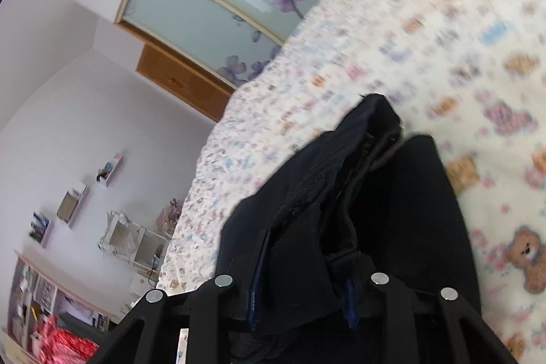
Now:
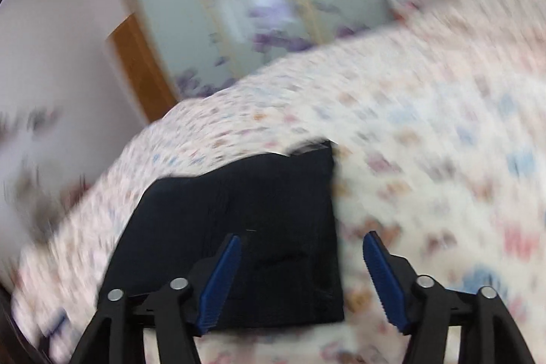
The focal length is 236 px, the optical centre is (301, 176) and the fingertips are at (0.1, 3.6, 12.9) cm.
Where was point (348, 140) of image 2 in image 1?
[442, 83]
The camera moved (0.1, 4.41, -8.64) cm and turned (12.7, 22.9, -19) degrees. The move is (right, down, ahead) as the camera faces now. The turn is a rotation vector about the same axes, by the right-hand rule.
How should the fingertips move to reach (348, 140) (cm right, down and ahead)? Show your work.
Match in image 1: (442, 83)
Lens distortion: too large to triangulate
Depth ≈ 33.9 cm
Right of the camera ≈ 6.9 cm
Down from the camera ≈ -5.3 cm
From the fingertips = (right, down, depth) - fingertips = (6.9, -5.3, 33.9) - (0.1, 3.6, 12.9) = (6.8, -8.9, 21.0) cm
Would the fingertips close on that exact spot? no
